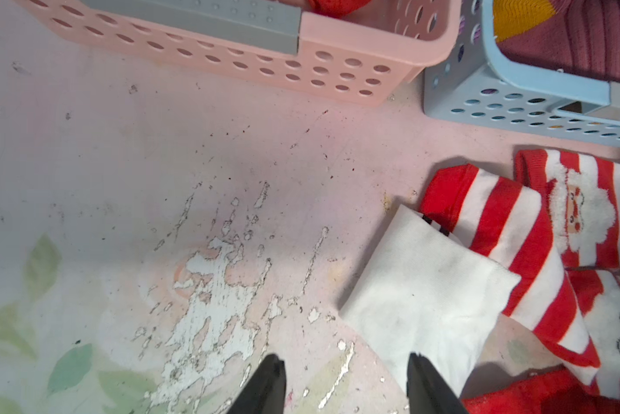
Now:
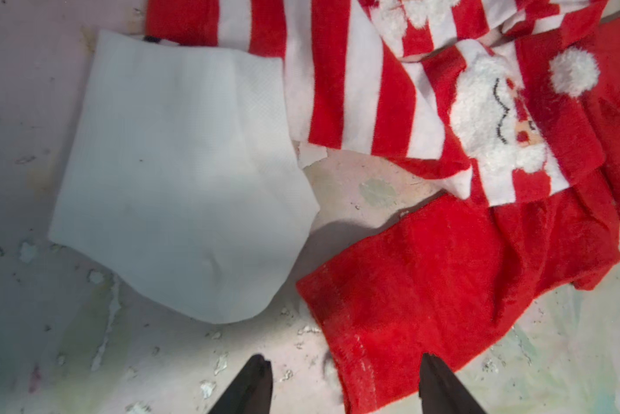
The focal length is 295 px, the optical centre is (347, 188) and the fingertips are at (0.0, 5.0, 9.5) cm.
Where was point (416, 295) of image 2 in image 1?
out of view
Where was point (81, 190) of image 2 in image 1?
[373, 297]
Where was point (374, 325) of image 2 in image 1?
out of view
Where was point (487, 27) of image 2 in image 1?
[618, 264]
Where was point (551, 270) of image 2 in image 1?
out of view
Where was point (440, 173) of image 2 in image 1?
[573, 360]
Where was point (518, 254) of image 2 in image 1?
out of view
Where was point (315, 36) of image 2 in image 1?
[523, 250]
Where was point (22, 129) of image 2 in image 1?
[337, 241]
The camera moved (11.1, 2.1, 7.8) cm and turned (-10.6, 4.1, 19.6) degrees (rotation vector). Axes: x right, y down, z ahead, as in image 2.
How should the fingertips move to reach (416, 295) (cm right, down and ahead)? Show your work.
Match in image 1: out of view, so can't triangulate
Depth by eye ≈ 14.4 cm
Right of the camera ≈ 3.4 cm
Down from the camera ≈ 4.9 cm
From the fingertips = (right, down, depth) - fingertips = (3.4, 4.9, 14.4) - (0.0, 5.0, 9.5) = (3.4, -0.1, 4.9) cm
Between the fingers? no
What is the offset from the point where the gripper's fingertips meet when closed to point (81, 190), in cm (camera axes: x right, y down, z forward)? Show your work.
Match in image 1: (373, 297)
Lens distortion: small
Without the rotation = (373, 297) rotated by (10.6, -4.1, -19.6) degrees = (376, 228)
Disparity in x = 376 - 81 = 295 px
Pixels from centre = 376 - 347 = 29 px
Depth = (focal length * move right - pixels from centre * move ahead) / disparity = (295 * 11.1 - 29 * 7.8) / 295 = (3274.5 - 226.2) / 295 = 3048.3 / 295 = 10.3 cm
Right of the camera = (x - centre x) * depth / focal length = (81 - 347) * 10.3 / 295 = -9.3 cm
Down from the camera = (y - centre y) * depth / focal length = (190 - 188) * 10.3 / 295 = 0.1 cm
From the fingertips = (right, down, depth) - fingertips = (-9.3, 0.1, 10.3) - (0.0, 5.0, 9.5) = (-9.3, -4.9, 0.8) cm
Between the fingers? no
